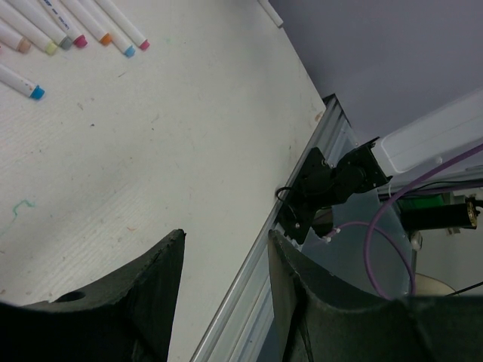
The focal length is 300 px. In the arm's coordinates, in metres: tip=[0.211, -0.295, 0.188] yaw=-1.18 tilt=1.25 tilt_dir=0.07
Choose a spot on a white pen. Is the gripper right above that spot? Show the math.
White pen: pixel (116, 18)
Where the gripper would land: (101, 247)
Error right in the image ≈ -0.021 m, after correcting for the viewing angle (in raw pixels, the point is right of the landing spot)
Error up in the image ≈ 0.249 m
Image right, in the arm's axes = (cos(yaw), sin(yaw)) = (cos(-1.18), sin(-1.18)) = (0.381, -0.925)
Image up, in the arm's axes = (-sin(yaw), cos(yaw)) = (0.925, 0.381)
Move = error right × image right + error up × image up = -0.021 × (0.381, -0.925) + 0.249 × (0.925, 0.381) = (0.222, 0.114) m
Target = tip + move = (0.211, -0.295) + (0.222, 0.114) = (0.433, -0.181) m
Length of the move = √(0.222² + 0.114²) = 0.250 m
Lined up (within 0.02 m)? 0.250 ≥ 0.02, so no
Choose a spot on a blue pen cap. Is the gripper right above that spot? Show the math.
Blue pen cap: pixel (38, 93)
Where the gripper would land: (101, 247)
Error right in the image ≈ -0.074 m
Error up in the image ≈ 0.128 m
Image right, in the arm's axes = (cos(yaw), sin(yaw)) = (cos(-1.18), sin(-1.18)) = (0.381, -0.925)
Image up, in the arm's axes = (-sin(yaw), cos(yaw)) = (0.925, 0.381)
Move = error right × image right + error up × image up = -0.074 × (0.381, -0.925) + 0.128 × (0.925, 0.381) = (0.090, 0.117) m
Target = tip + move = (0.211, -0.295) + (0.090, 0.117) = (0.301, -0.178) m
Length of the move = √(0.090² + 0.117²) = 0.148 m
Lined up (within 0.02 m)? 0.148 ≥ 0.02, so no
